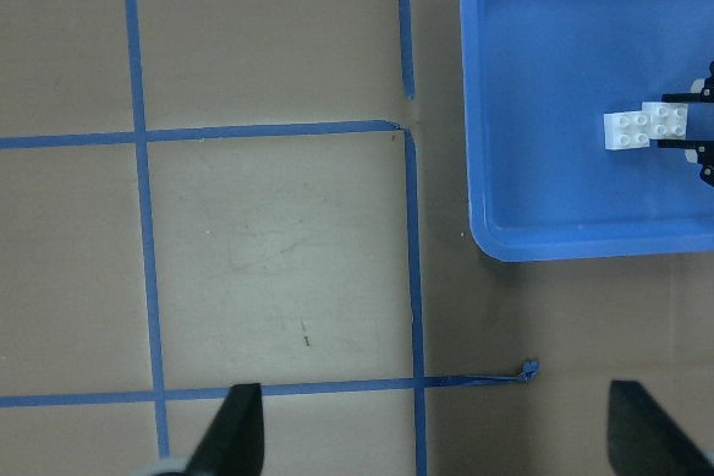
Should the jaws be shifted right to match up with the tray near x=580, y=32? -> Yep.
Compute the distance along the gripper's forward axis from the finger tips to the tray near x=580, y=32. Measure in meters. -> 0.363 meters.
